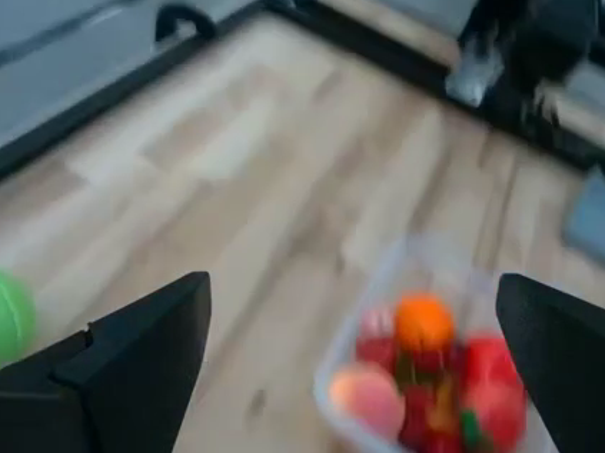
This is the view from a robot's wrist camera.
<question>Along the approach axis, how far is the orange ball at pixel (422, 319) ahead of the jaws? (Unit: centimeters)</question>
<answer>About 21.6 cm.</answer>
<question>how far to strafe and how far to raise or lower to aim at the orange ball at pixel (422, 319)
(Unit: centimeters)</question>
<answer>Right: 7.4 cm / down: 14.8 cm.</answer>
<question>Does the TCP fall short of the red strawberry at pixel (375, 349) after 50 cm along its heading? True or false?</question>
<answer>False.</answer>
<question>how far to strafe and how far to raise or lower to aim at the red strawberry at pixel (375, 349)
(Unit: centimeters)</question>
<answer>Right: 3.5 cm / down: 16.1 cm.</answer>
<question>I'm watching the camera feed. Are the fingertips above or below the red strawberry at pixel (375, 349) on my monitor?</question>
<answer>Above.</answer>
